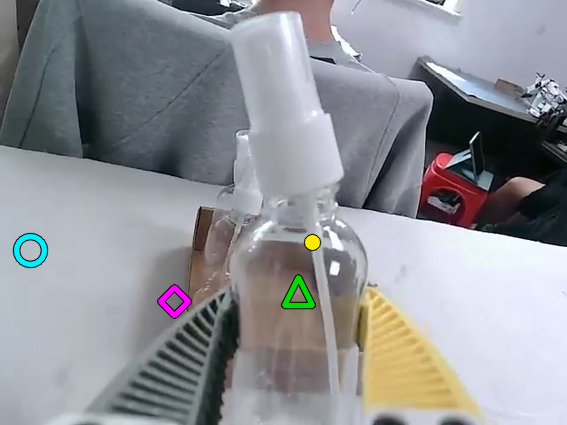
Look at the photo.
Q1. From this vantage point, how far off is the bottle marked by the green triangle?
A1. ~10.2 centimeters.

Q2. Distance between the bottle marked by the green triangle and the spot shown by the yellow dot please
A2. ~1.3 centimeters.

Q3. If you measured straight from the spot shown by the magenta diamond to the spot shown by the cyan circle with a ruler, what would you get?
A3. ~13.3 centimeters.

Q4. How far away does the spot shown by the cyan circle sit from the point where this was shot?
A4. ~35.1 centimeters.

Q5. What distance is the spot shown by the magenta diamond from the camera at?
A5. ~35.3 centimeters.

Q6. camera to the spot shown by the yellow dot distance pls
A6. ~10.0 centimeters.

